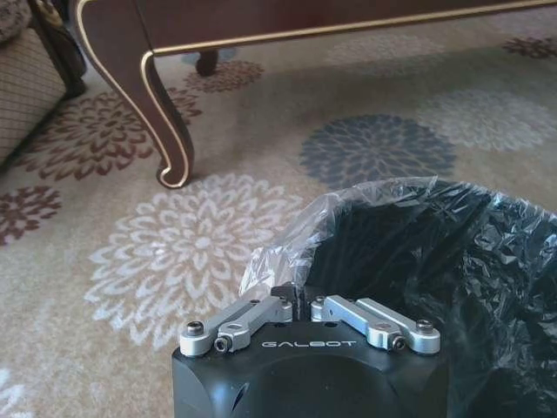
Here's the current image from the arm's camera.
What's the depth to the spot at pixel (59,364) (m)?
I'd estimate 0.534m.
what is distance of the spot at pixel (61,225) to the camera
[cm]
Looks like 77.6cm.
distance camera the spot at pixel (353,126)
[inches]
Approximately 37.7in.
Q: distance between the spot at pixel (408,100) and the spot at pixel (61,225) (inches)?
It's about 39.1in.
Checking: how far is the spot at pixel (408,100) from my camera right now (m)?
The camera is 1.034m from the spot at pixel (408,100).
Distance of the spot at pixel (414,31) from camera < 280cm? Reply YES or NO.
YES.
